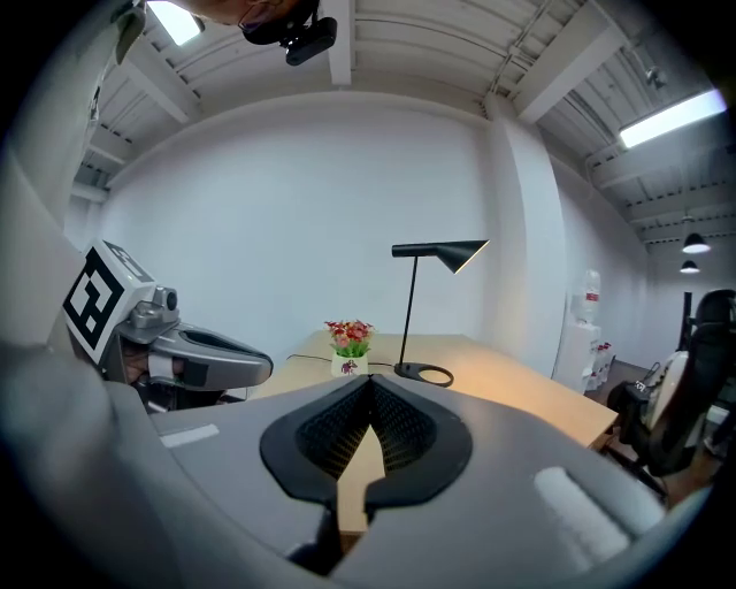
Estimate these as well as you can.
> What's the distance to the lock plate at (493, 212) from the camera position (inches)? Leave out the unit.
Not in this picture.
> Point to a lamp, then give the depth in inches.
(437, 249), 20.3 in
> In this photo, does the spot at pixel (439, 315) lie less than 19 in from the point the shot was taken from? Answer yes or no.
No.
